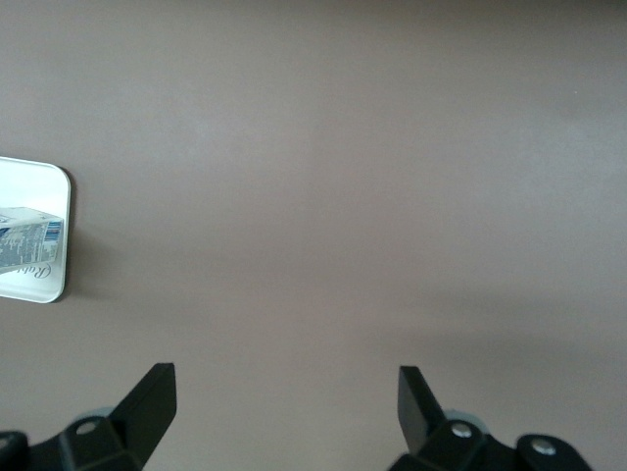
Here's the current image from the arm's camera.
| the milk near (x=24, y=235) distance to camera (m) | 0.527 |
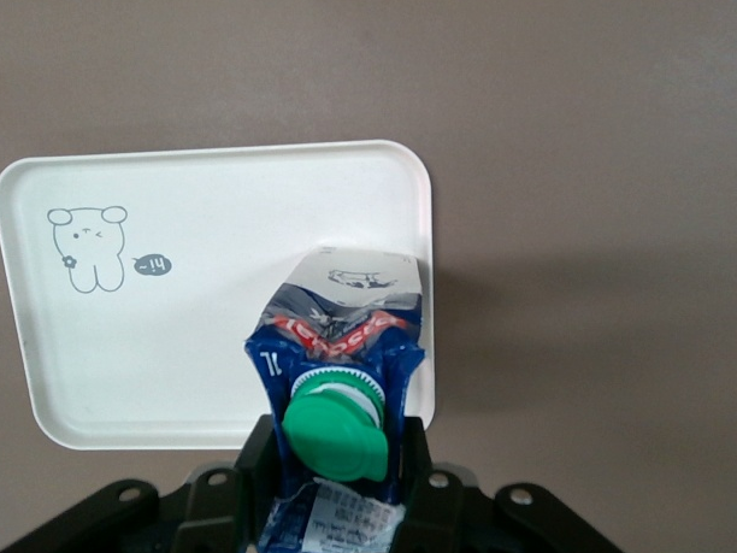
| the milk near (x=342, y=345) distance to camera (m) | 0.152 |
